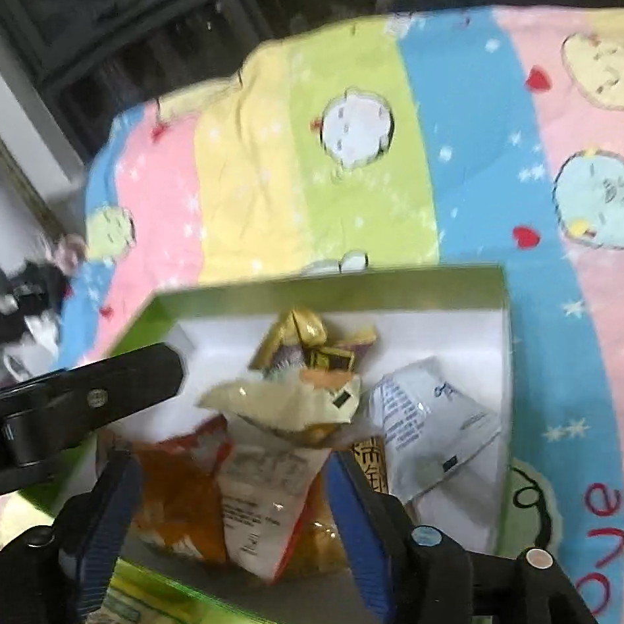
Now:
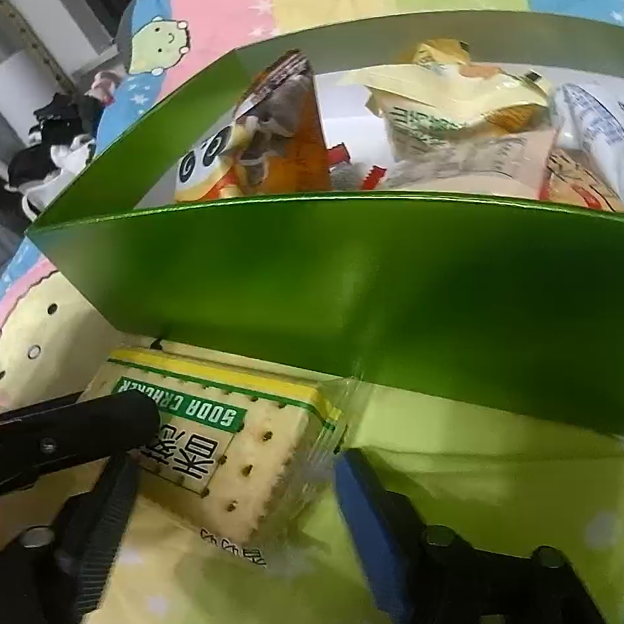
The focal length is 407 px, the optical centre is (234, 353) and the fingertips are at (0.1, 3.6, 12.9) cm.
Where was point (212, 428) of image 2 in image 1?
[125, 618]
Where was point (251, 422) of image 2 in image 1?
[143, 621]
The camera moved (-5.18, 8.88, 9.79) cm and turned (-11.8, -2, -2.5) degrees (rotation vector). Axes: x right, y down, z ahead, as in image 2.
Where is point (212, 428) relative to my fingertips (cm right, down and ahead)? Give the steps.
Match in image 1: (125, 618)
Lens distortion: too large to triangulate
Estimated depth: about 12.4 cm
Right of the camera = (x - centre x) * depth / focal length = (212 - 234) * 12.4 / 407 = -0.7 cm
Down from the camera = (y - centre y) * depth / focal length = (428 - 353) * 12.4 / 407 = 2.3 cm
Offset = (right, down, depth) - fingertips = (-0.7, 2.3, 12.4) - (0.1, 3.6, 12.9) = (-0.8, -1.3, -0.5) cm
If I closed now, would that point be between the fingertips? maybe
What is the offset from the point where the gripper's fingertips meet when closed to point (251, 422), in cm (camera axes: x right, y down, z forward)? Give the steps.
Match in image 1: (143, 621)
Lens distortion: too large to triangulate
Estimated depth: about 12.0 cm
Right of the camera = (x - centre x) * depth / focal length = (251 - 234) * 12.0 / 407 = 0.5 cm
Down from the camera = (y - centre y) * depth / focal length = (422 - 353) * 12.0 / 407 = 2.0 cm
Offset = (right, down, depth) - fingertips = (0.5, 2.0, 12.0) - (0.1, 3.6, 12.9) = (0.4, -1.6, -0.9) cm
If I closed now, would that point be between the fingertips? maybe
